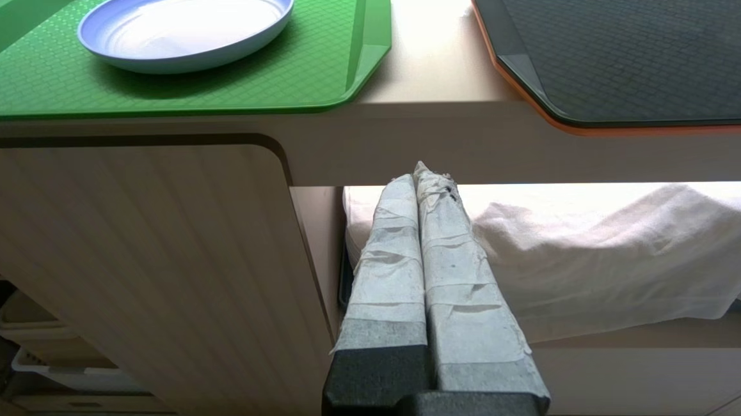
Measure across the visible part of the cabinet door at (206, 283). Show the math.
Actual span: about 39.7 cm
Edges: (13, 283), (316, 283)
Apparent span = 316 - 13 = 303 px
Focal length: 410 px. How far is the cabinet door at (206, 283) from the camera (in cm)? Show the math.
Depth = focal length * actual span / apparent span = 410 * 39.7 / 303 = 53.7 cm
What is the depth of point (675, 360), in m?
0.711
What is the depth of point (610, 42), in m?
0.360
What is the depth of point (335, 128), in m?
0.341
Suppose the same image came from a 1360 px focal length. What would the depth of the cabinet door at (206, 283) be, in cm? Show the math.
Depth = focal length * actual span / apparent span = 1360 * 39.7 / 303 = 178.2 cm
